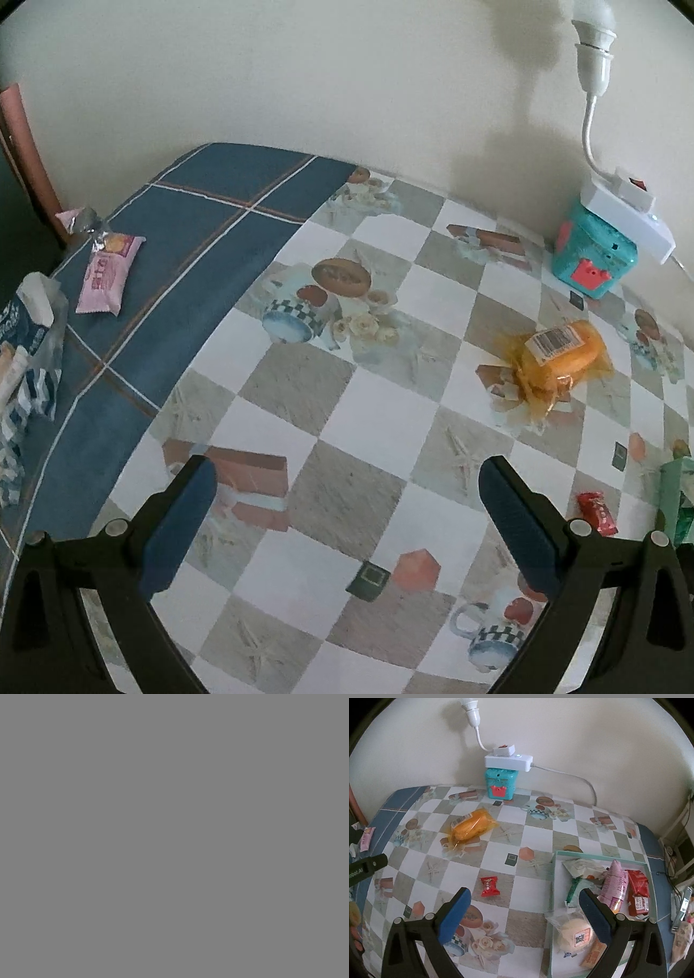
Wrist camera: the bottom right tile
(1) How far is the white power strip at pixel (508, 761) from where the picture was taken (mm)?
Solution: 257 millimeters
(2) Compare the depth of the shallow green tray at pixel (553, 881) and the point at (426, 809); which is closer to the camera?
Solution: the shallow green tray at pixel (553, 881)
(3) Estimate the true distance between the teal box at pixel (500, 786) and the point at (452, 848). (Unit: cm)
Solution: 19.1 centimeters
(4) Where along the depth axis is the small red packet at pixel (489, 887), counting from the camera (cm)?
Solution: 19.9 centimeters
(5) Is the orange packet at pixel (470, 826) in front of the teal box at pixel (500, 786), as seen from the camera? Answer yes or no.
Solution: yes
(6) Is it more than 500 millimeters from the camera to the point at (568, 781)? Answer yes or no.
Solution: no
